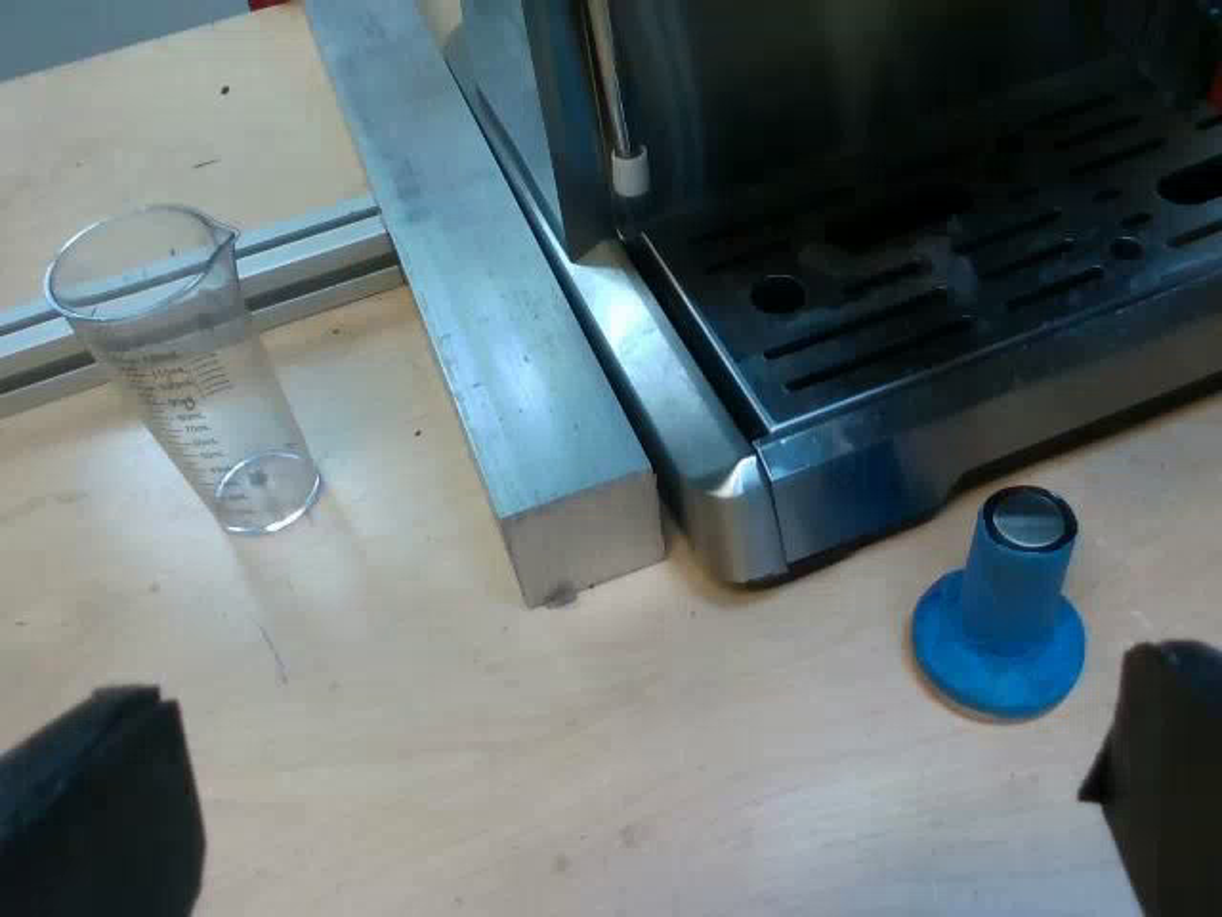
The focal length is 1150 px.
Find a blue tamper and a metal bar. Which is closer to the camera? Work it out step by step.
Blue tamper: at (1003, 612), depth ≈ 32.6 cm
Metal bar: at (487, 325), depth ≈ 41.4 cm
Compare the depths: 32.6 < 41.4
Closer: blue tamper
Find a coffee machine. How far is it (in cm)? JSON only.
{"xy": [917, 325], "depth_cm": 38.1}
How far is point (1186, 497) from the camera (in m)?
0.394
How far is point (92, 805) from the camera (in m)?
0.089
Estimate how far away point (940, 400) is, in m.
0.363
